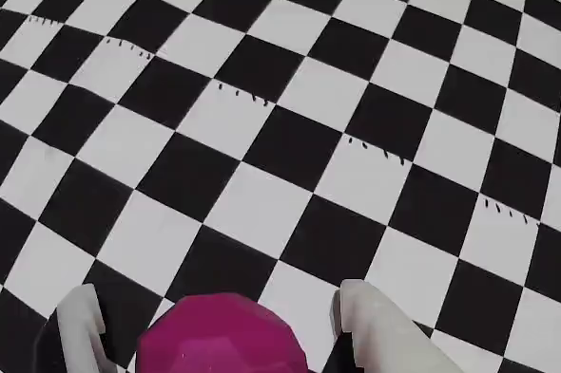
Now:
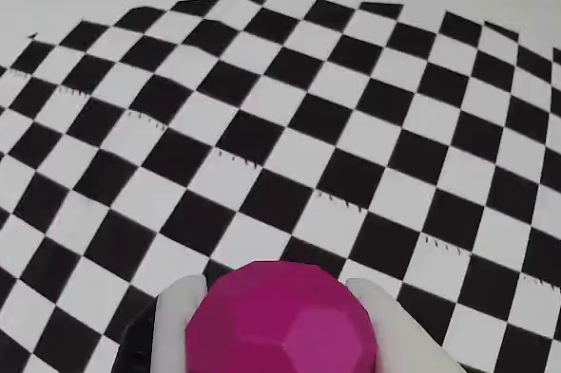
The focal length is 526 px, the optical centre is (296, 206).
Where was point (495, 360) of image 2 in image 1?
out of view
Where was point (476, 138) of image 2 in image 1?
[537, 82]
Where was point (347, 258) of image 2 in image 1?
[387, 225]
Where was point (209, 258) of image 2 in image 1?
[202, 224]
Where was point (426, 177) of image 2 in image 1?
[483, 123]
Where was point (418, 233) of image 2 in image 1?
[477, 193]
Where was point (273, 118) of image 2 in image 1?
[289, 45]
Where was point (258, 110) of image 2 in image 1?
[269, 36]
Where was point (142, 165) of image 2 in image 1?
[119, 102]
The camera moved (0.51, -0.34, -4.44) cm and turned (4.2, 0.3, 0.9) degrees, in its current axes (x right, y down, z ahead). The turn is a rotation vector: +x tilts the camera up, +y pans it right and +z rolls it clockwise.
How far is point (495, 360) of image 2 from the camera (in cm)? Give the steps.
In image 1: out of view, so can't triangulate
Depth by eye ≈ 15.4 cm
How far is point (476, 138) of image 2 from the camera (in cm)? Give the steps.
In image 1: (537, 82)
Lens distortion: too large to triangulate
Depth by eye ≈ 19.5 cm
